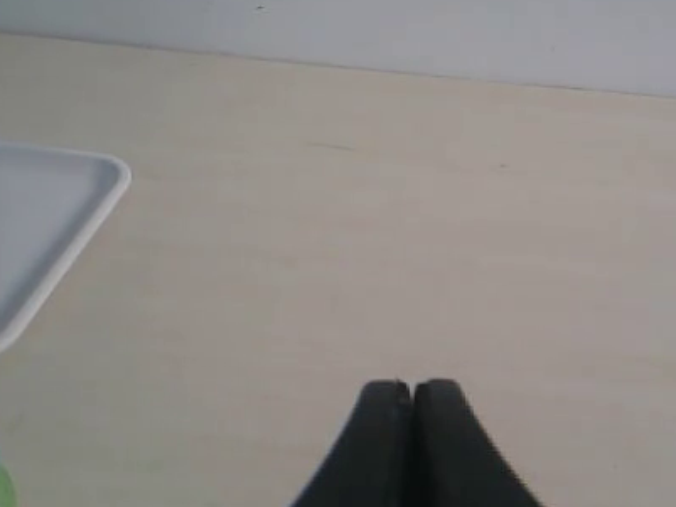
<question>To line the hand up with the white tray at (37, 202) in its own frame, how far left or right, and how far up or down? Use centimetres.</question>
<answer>20.5 to the left, then 8.7 down</answer>
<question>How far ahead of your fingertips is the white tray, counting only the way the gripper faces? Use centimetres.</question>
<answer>34.7</answer>
